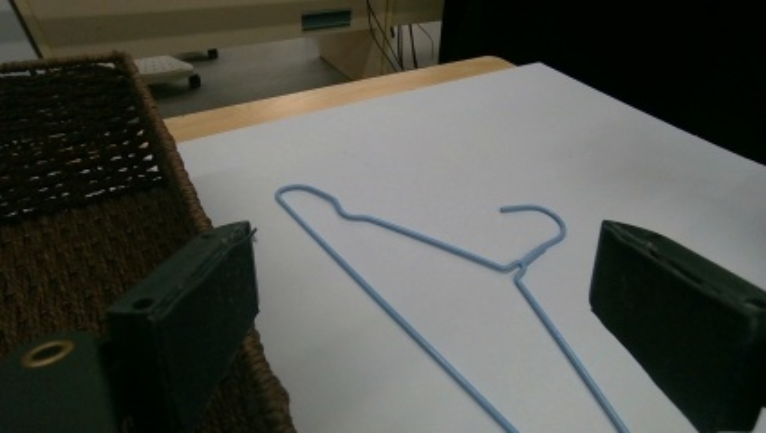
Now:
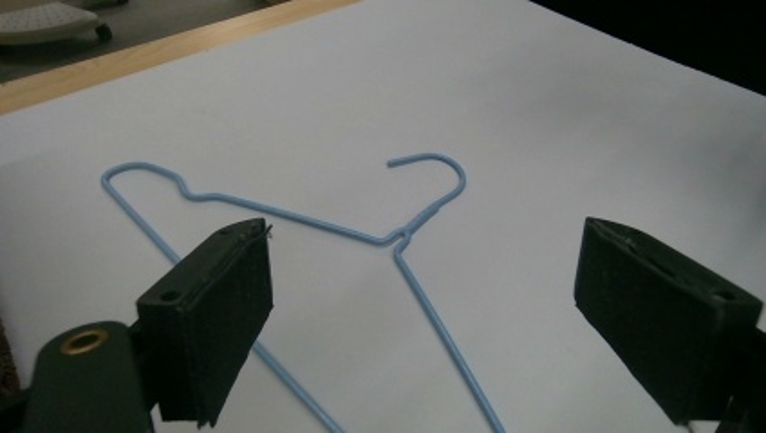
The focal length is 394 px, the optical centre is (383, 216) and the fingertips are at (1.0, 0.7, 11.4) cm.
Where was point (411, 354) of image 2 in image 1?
[537, 357]
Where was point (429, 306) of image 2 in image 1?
[549, 322]
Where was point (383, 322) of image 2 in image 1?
[512, 330]
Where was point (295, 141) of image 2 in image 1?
[423, 183]
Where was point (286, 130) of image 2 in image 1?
[414, 174]
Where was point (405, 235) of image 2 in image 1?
[522, 266]
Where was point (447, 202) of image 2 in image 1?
[552, 245]
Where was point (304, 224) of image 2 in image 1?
[439, 248]
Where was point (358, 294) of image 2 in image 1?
[489, 307]
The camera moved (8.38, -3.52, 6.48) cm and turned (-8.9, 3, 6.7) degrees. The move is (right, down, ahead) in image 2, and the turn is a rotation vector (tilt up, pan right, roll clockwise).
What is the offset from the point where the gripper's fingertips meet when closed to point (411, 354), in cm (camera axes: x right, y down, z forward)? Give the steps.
In image 1: (537, 357)
Lens distortion: small
With the camera's turn undone = (537, 357) rotated by (8.9, -3, -6.7) degrees = (519, 273)
Shift in x = 519 − 411 = 108 px
Pixels from centre = 519 − 383 = 136 px
Depth = (focal length × move right − pixels from centre × move ahead) ÷ shift = (394 × 8.38 − 136 × 6.48) ÷ 108 = (3301.72 − 881.28) ÷ 108 = 2420.44 ÷ 108 = 22.4 cm
Right of the camera = (x − centre x) × depth ÷ focal length = (411 − 383) × 22.4 ÷ 394 = 1.6 cm
Down from the camera = (y − centre y) × depth ÷ focal length = (354 − 216) × 22.4 ÷ 394 = 7.8 cm
From the fingertips = (right, down, depth) − fingertips = (1.6, 7.8, 22.4) − (1.0, 0.7, 11.4) = (0.6, 7.1, 11.0) cm
Would closing now pinch that exact spot? no
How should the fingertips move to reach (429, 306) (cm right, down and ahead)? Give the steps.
In image 1: (549, 322)
Lens distortion: small
With the camera's turn undone = (549, 322) rotated by (8.9, -3, -6.7) degrees = (529, 239)
Shift in x = 529 − 429 = 100 px
Pixels from centre = 529 − 383 = 146 px
Depth = (focal length × move right − pixels from centre × move ahead) ÷ shift = (394 × 8.38 − 146 × 6.48) ÷ 100 = (3301.72 − 946.08) ÷ 100 = 2355.64 ÷ 100 = 23.6 cm
Right of the camera = (x − centre x) × depth ÷ focal length = (429 − 383) × 23.6 ÷ 394 = 2.8 cm
Down from the camera = (y − centre y) × depth ÷ focal length = (306 − 216) × 23.6 ÷ 394 = 5.4 cm
From the fingertips = (right, down, depth) − fingertips = (2.8, 5.4, 23.6) − (1.0, 0.7, 11.4) = (1.8, 4.7, 12.2) cm
Would closing now pinch that exact spot? no
